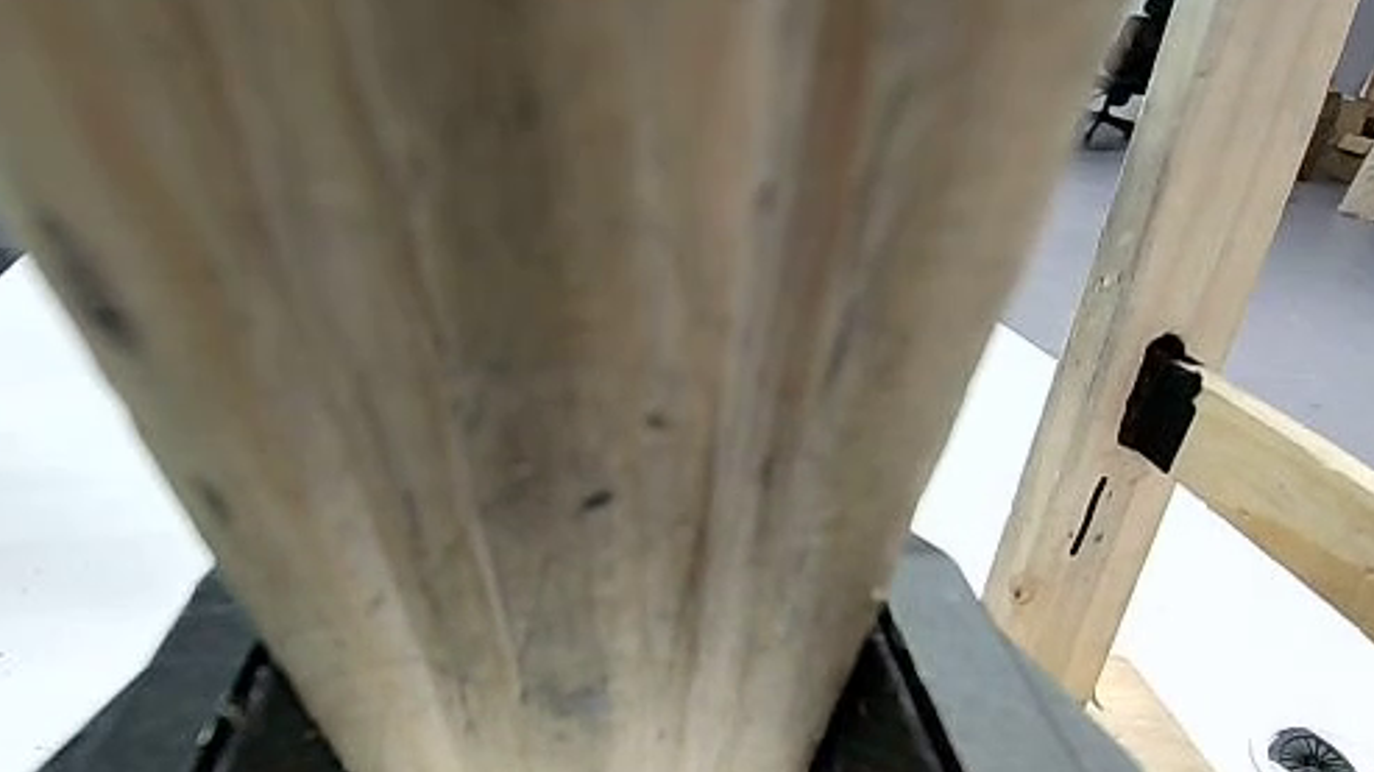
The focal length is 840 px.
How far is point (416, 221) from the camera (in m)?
0.040
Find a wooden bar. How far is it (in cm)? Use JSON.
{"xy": [1255, 29], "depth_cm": 16.7}
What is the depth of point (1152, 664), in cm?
31.7
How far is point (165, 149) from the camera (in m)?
0.037
